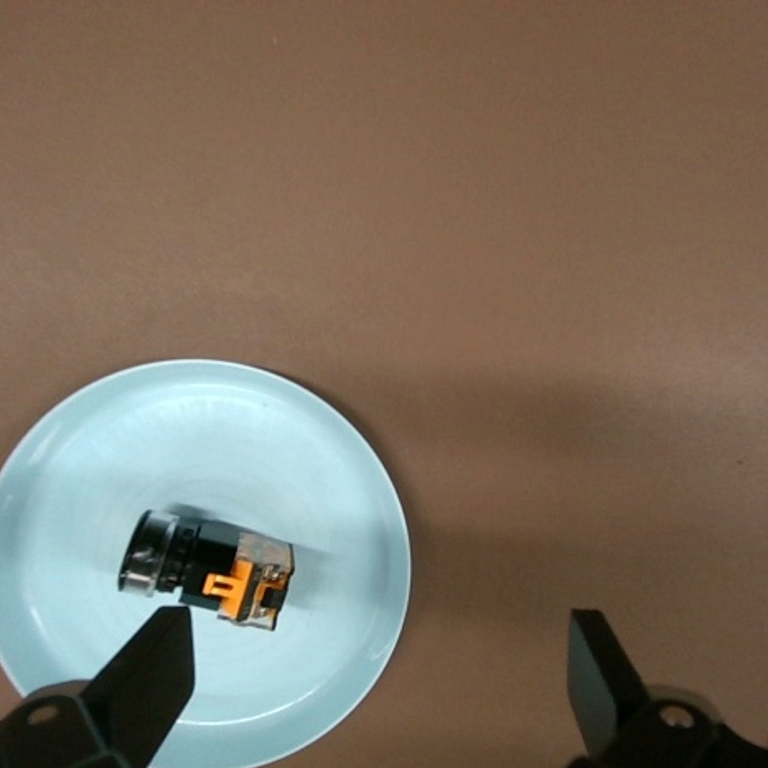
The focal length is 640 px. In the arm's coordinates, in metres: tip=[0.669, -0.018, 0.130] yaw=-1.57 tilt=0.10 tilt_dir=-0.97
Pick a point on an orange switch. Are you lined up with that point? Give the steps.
Orange switch: at (213, 582)
Spot straight below the gripper: (375, 531)
Gap right in the image ~ -0.066 m
Gap up in the image ~ -0.012 m
Image right, in the arm's axes = (cos(yaw), sin(yaw)) = (cos(-1.57), sin(-1.57)) = (0.001, -1.000)
Image up, in the arm's axes = (-sin(yaw), cos(yaw)) = (1.000, 0.001)
Move = gap right * image right + gap up * image up = -0.066 * (0.001, -1.000) + (-0.012) * (1.000, 0.001) = (-0.012, 0.066) m
New position = tip + move = (0.669, -0.018) + (-0.012, 0.066) = (0.657, 0.048) m
Distance to move = sqrt((-0.012)**2 + 0.066**2) = 0.067 m
Lined up (within 0.02 m)? 0.067 >= 0.02, so no
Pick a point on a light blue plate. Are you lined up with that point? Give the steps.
Light blue plate: at (86, 478)
Spot straight below the gripper: (375, 531)
Gap right in the image ~ -0.129 m
Gap up in the image ~ 0.027 m
Image right, in the arm's axes = (cos(yaw), sin(yaw)) = (cos(-1.57), sin(-1.57)) = (0.001, -1.000)
Image up, in the arm's axes = (-sin(yaw), cos(yaw)) = (1.000, 0.001)
Move = gap right * image right + gap up * image up = -0.129 * (0.001, -1.000) + 0.027 * (1.000, 0.001) = (0.027, 0.129) m
New position = tip + move = (0.669, -0.018) + (0.027, 0.129) = (0.696, 0.111) m
Distance to move = sqrt(0.027**2 + 0.129**2) = 0.132 m
Lined up (within 0.02 m)? 0.132 >= 0.02, so no
